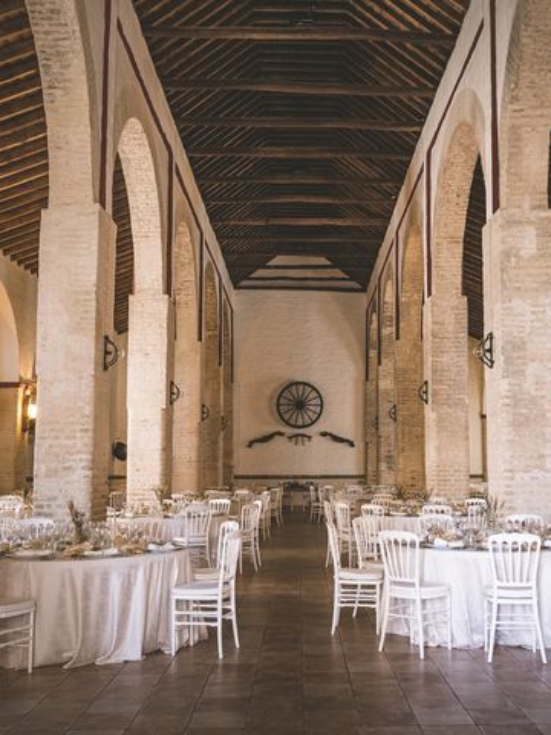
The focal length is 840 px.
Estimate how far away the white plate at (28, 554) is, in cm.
597.7
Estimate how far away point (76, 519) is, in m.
6.30
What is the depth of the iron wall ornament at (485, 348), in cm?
865.6
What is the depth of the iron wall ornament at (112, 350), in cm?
838.3
